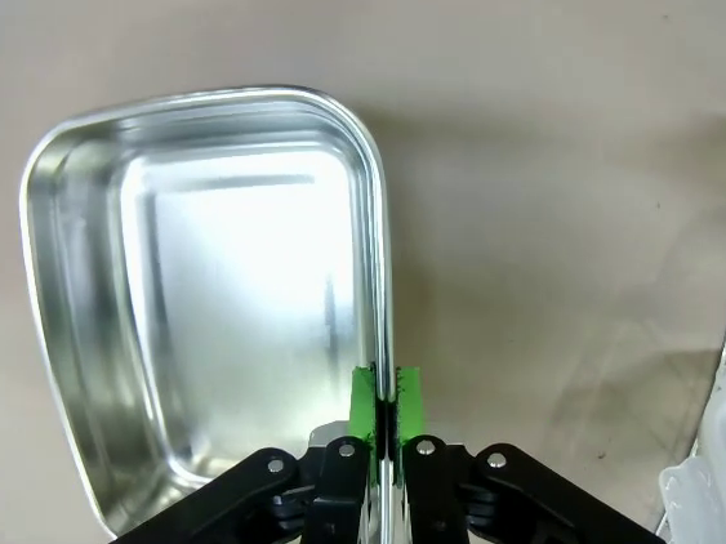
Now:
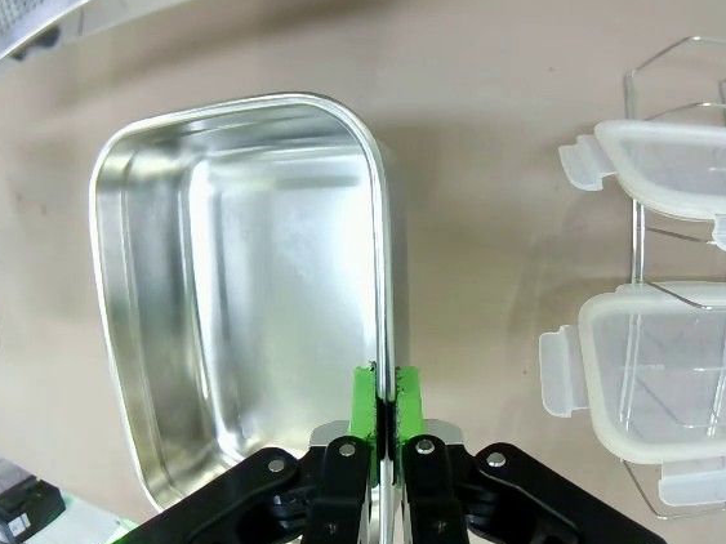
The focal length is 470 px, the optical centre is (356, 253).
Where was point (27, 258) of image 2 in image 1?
out of view
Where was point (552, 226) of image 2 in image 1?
[647, 267]
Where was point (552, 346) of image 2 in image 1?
[681, 496]
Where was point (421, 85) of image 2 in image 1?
out of view
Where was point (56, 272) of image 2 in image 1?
out of view
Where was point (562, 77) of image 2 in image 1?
[684, 34]
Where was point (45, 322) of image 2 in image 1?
out of view
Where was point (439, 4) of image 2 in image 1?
out of view
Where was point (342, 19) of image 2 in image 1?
out of view
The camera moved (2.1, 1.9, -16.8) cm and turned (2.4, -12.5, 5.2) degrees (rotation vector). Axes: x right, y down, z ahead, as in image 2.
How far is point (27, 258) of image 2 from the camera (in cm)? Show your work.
In image 1: out of view, so can't triangulate
Estimated depth ~ 47.2 cm
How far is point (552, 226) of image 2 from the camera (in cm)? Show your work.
In image 1: (647, 267)
Lens distortion: too large to triangulate
Estimated depth ~ 31.1 cm
